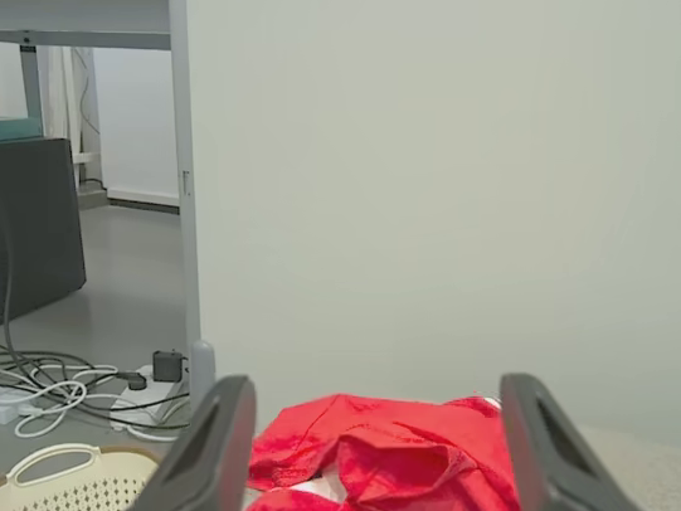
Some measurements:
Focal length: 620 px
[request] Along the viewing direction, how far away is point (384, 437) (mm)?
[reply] roughly 348 millimetres
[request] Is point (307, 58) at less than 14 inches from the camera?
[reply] no
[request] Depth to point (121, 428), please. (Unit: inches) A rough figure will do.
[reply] roughly 50 inches
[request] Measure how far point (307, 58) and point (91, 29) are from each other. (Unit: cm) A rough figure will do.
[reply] roughly 39 centimetres
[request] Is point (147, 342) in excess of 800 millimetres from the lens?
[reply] yes
